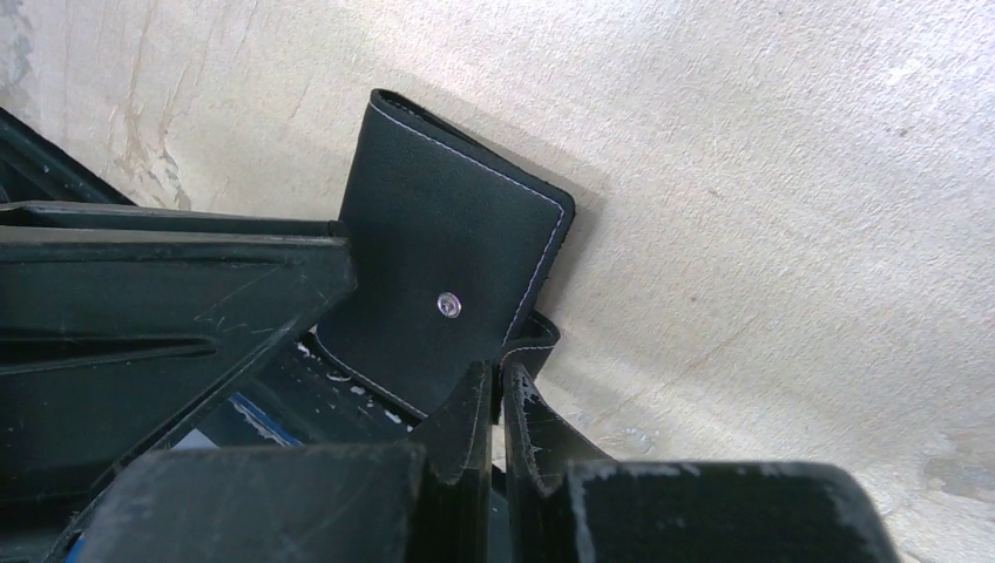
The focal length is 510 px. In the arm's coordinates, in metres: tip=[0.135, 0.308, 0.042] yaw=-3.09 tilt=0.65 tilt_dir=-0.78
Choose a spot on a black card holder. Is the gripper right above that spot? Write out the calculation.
Black card holder: pixel (458, 223)
Spot straight below the gripper: (539, 340)
Error right in the picture: about -0.024 m
Error up in the picture: about 0.039 m
Picture right, in the arm's axes = (cos(yaw), sin(yaw)) = (cos(-3.09), sin(-3.09)) = (-0.999, -0.052)
Picture up, in the arm's axes = (-sin(yaw), cos(yaw)) = (0.052, -0.999)
Move = error right * picture right + error up * picture up = -0.024 * (-0.999, -0.052) + 0.039 * (0.052, -0.999) = (0.026, -0.038) m
Goal = tip + move = (0.135, 0.308) + (0.026, -0.038) = (0.161, 0.270) m
Length of the move = sqrt(0.026^2 + (-0.038)^2) = 0.046 m
Lined up (within 0.02 m)? 0.046 >= 0.02, so no
